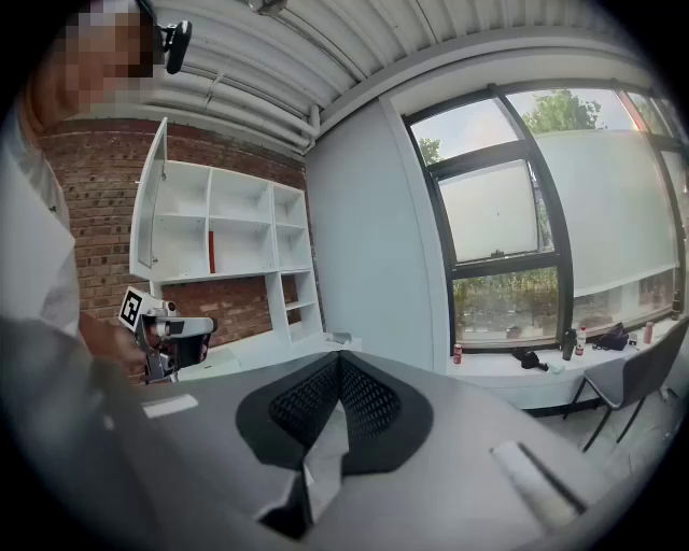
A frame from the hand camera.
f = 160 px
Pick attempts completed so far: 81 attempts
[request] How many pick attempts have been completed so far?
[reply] 81 attempts have been completed so far.
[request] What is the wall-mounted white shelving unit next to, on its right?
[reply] It is next to a plain pale wall.
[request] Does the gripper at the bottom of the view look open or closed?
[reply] I can't tell for sure
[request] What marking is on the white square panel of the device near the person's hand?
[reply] A black and white square code marker
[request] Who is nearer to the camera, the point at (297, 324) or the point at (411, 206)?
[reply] the point at (411, 206)
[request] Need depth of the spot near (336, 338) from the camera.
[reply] about 41.0 inches
